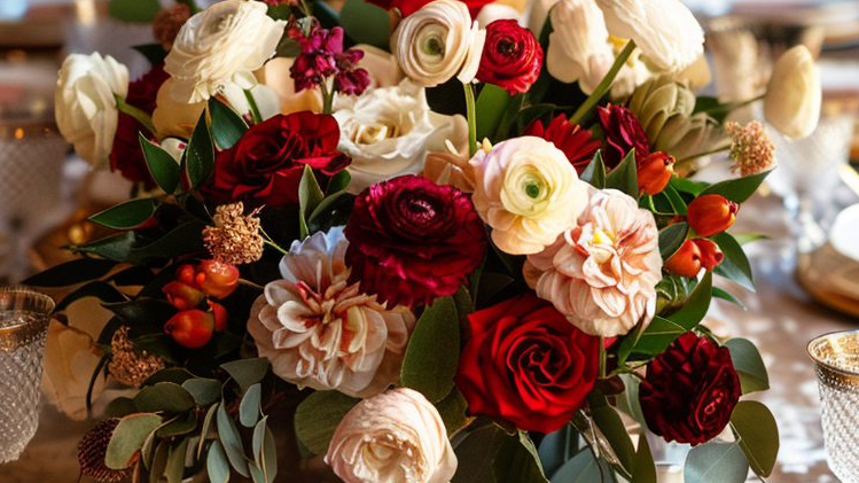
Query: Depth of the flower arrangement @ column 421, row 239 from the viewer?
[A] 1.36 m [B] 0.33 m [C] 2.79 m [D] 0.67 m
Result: A
